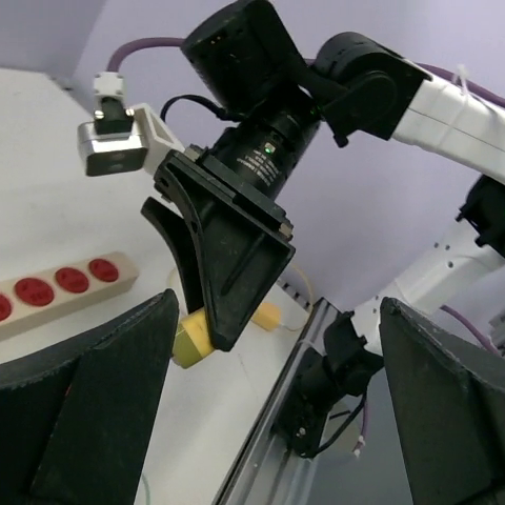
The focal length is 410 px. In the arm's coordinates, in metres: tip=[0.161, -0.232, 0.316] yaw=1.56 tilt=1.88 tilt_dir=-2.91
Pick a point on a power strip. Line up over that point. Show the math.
Power strip: at (4, 309)
Spot straight below the gripper: below the image
Error right in the image ≈ -0.128 m
Error up in the image ≈ 0.180 m
Image right, in the arm's axes = (cos(yaw), sin(yaw)) = (cos(1.56), sin(1.56)) = (0.011, 1.000)
Image up, in the arm's axes = (-sin(yaw), cos(yaw)) = (-1.000, 0.011)
Move = error right × image right + error up × image up = -0.128 × (0.011, 1.000) + 0.180 × (-1.000, 0.011) = (-0.181, -0.126) m
New position = tip + move = (0.161, -0.232) + (-0.181, -0.126) = (-0.020, -0.358) m
Distance to move = √((-0.181)² + (-0.126)²) = 0.221 m
Lined up before the move (within 0.02 m)? 0.221 ≥ 0.02, so no
